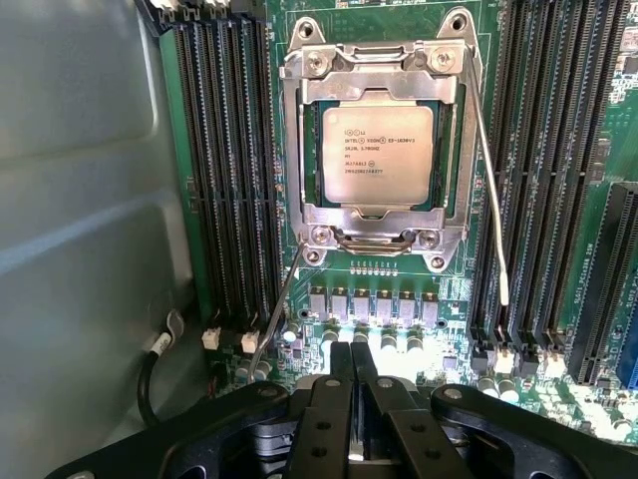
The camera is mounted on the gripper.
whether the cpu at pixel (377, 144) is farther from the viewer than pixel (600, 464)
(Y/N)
Y
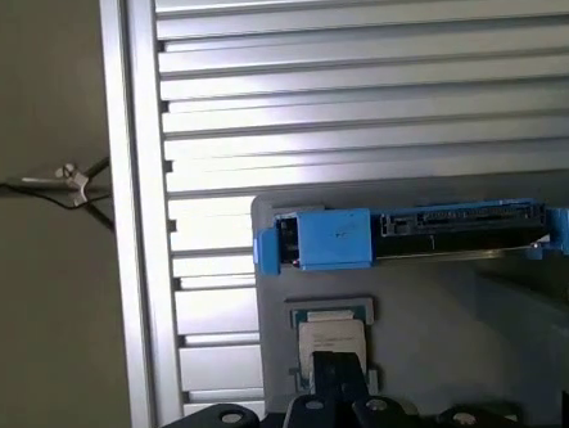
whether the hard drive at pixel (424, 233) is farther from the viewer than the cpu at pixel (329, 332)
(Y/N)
N
